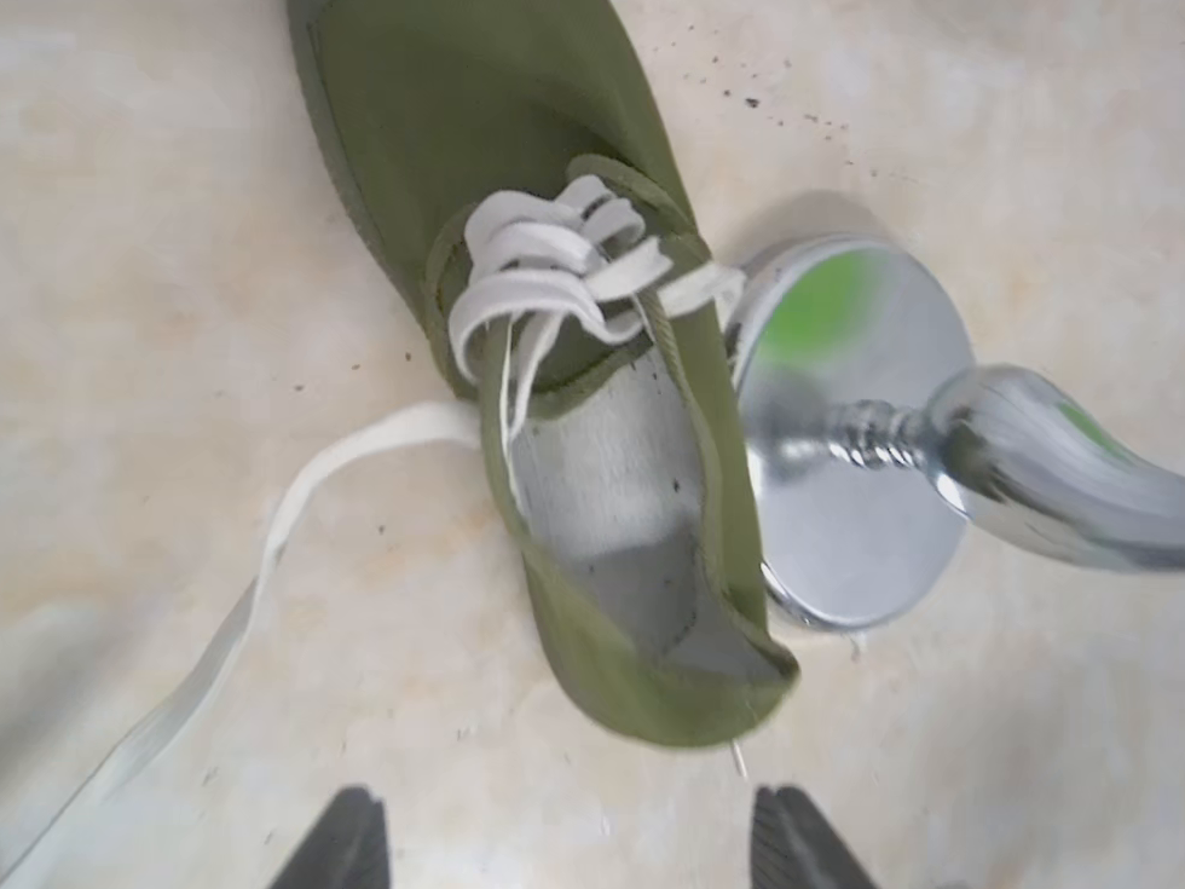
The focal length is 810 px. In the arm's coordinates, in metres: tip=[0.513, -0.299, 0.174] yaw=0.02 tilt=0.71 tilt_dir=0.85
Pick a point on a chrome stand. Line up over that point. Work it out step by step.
Chrome stand: pixel (854, 518)
Going straight down, the gripper lands at: (274, 567)
Gap right in the image ≈ 0.201 m
Gap up in the image ≈ 0.000 m
Image right, in the arm's axes = (cos(yaw), sin(yaw)) = (cos(0.02), sin(0.02)) = (1.000, 0.020)
Image up, in the arm's axes = (-sin(yaw), cos(yaw)) = (-0.020, 1.000)
Move = gap right × image right + gap up × image up = 0.201 × (1.000, 0.020) + 0.000 × (-0.020, 1.000) = (0.201, 0.004) m
New position = tip + move = (0.513, -0.299) + (0.201, 0.004) = (0.714, -0.295) m
Length of the move = √(0.201² + 0.004²) = 0.201 m
Lined up to begin with (within 0.02 m)? 0.201 ≥ 0.02, so no
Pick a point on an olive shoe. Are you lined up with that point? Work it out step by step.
Olive shoe: pixel (492, 114)
Going straight down, the gripper lands at: (274, 567)
Gap right in the image ≈ 0.043 m
Gap up in the image ≈ 0.112 m
Image right, in the arm's axes = (cos(yaw), sin(yaw)) = (cos(0.02), sin(0.02)) = (1.000, 0.020)
Image up, in the arm's axes = (-sin(yaw), cos(yaw)) = (-0.020, 1.000)
Move = gap right × image right + gap up × image up = 0.043 × (1.000, 0.020) + 0.112 × (-0.020, 1.000) = (0.041, 0.113) m
New position = tip + move = (0.513, -0.299) + (0.041, 0.113) = (0.554, -0.186) m
Length of the move = √(0.041² + 0.113²) = 0.120 m
Lined up (within 0.02 m)? 0.120 ≥ 0.02, so no
